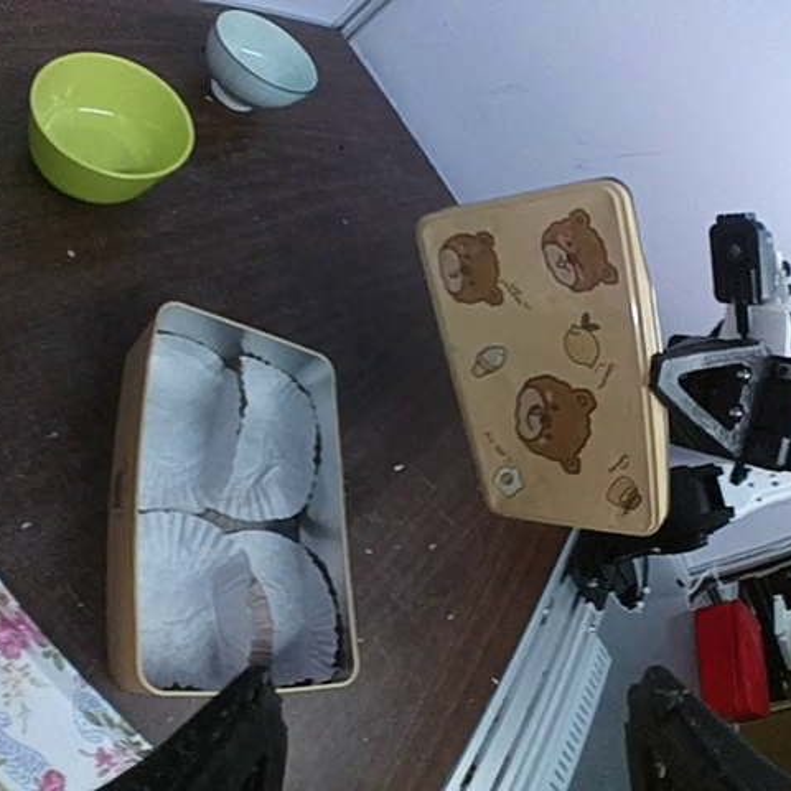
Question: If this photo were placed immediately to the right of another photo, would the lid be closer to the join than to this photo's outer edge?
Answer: no

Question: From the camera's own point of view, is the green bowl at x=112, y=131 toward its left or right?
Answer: left

